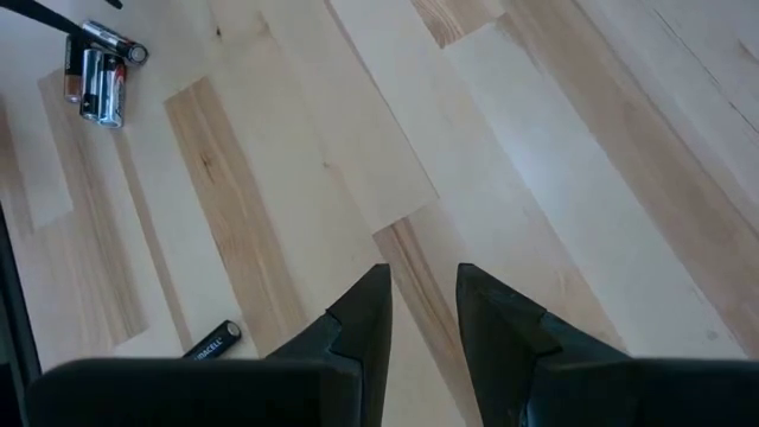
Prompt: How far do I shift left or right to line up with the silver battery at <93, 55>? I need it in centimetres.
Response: Left 21.3 cm.

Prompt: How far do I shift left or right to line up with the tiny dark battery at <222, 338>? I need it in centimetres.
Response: Left 10.0 cm.

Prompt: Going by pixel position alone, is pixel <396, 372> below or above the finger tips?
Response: Below.

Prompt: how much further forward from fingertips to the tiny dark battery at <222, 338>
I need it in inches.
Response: 3.2 in.

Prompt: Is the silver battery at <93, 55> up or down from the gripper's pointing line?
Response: Up.

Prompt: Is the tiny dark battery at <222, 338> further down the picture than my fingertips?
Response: Yes.

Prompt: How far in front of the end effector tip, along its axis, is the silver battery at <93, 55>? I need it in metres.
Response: 0.192 m.

